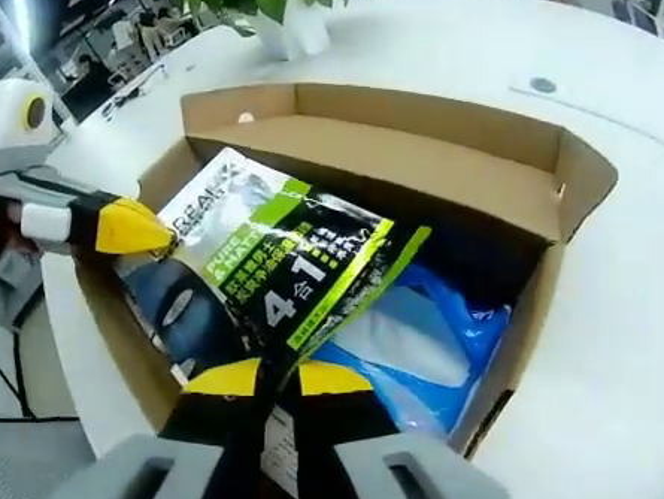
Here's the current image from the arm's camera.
> So is the open shoe box seen at (396, 145) further from the camera than 30 centimeters, would you say?
A: No
B: Yes
A
> Point (446, 369) — depth?
A: 2.9 centimeters
B: 7.7 centimeters
C: 4.7 centimeters
D: 12.4 centimeters
D
> Point (479, 51) from the open shoe box seen at (396, 145), distance?
A: 13.6 centimeters
B: 51.2 centimeters
C: 21.2 centimeters
D: 32.9 centimeters
D
> If I'm looking through this camera, how far away is point (412, 315)?
A: 3.6 centimeters
B: 14.1 centimeters
C: 8.9 centimeters
D: 5.7 centimeters
B
